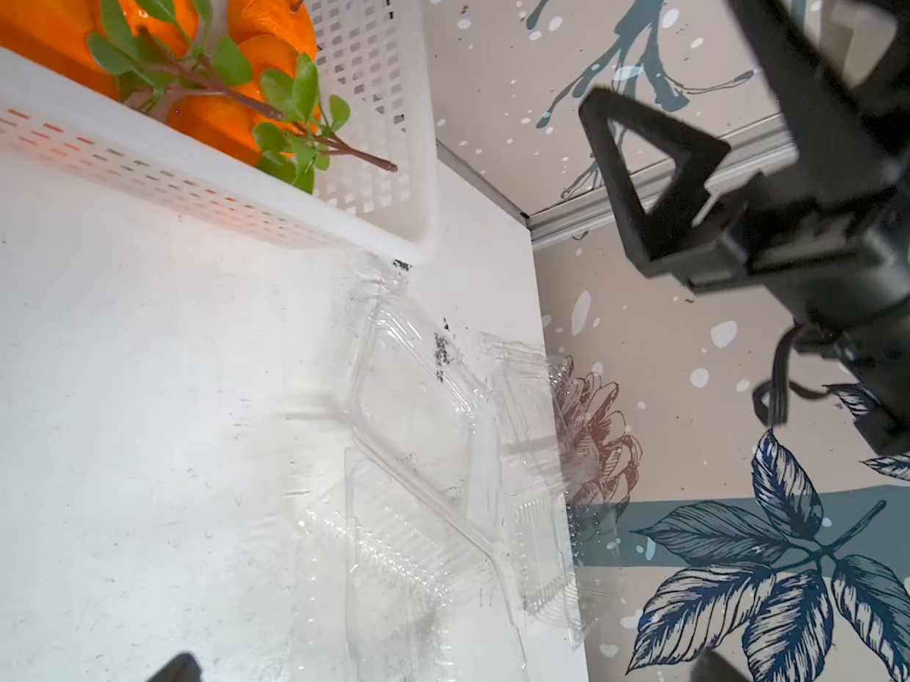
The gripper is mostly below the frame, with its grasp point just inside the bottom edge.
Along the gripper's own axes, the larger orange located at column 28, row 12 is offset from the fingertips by 0.15 metres to the left, 0.12 metres up and 0.16 metres forward.
